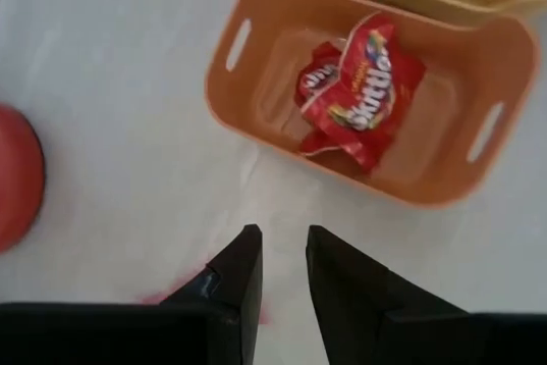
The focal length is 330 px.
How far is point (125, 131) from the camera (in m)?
0.28
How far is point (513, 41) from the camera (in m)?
0.16
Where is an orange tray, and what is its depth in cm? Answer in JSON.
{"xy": [265, 95], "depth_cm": 24.0}
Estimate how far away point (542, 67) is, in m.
0.20
